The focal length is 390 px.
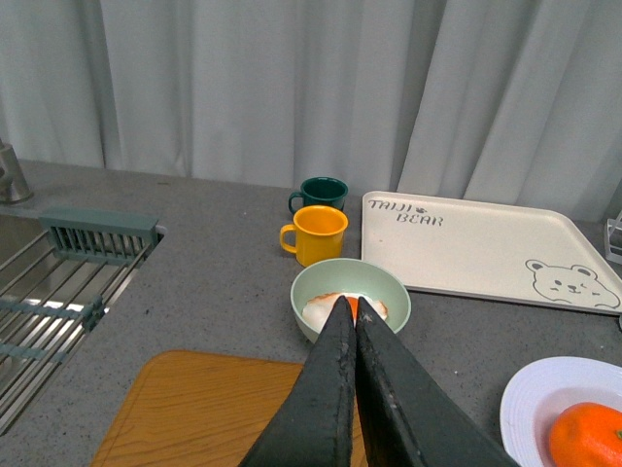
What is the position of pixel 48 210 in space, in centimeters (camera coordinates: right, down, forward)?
(-44.6, -4.9, 65.3)

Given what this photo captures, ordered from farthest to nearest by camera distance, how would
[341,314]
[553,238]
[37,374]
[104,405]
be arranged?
1. [553,238]
2. [37,374]
3. [104,405]
4. [341,314]

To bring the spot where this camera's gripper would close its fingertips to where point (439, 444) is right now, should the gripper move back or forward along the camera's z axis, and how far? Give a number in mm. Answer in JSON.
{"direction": "back", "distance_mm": 44}

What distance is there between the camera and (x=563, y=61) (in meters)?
0.580

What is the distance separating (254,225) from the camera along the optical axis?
0.656 meters

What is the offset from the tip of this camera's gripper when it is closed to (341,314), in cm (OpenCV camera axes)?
(-0.3, -0.1, -1.3)

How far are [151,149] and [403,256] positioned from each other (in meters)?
0.534

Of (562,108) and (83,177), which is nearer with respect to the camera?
(562,108)

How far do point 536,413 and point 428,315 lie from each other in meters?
0.163

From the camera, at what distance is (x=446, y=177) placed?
2.385ft

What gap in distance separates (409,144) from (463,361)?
40.0cm

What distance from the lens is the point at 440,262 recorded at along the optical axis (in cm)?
59.0

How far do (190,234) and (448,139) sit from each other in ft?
1.537

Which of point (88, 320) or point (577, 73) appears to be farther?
point (577, 73)

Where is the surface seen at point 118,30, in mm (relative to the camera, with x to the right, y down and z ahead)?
(-318, -345, 636)

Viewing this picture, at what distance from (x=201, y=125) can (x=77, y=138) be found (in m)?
0.272

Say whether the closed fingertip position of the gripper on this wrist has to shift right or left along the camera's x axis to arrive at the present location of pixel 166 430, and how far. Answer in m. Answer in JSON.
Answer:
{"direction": "left", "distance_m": 0.137}

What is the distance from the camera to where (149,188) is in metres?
0.753

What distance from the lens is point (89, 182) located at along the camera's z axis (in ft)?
2.508

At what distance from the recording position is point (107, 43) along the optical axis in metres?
0.645

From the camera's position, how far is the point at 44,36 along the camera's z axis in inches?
26.31

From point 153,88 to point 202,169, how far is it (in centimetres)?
17.3

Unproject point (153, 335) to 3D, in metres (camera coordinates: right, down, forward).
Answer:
(-0.182, 0.111, 0.446)

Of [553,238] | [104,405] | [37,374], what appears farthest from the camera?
[553,238]

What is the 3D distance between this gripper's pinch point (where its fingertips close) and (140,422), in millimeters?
326

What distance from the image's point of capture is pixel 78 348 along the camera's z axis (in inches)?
16.81

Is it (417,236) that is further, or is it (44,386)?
(417,236)
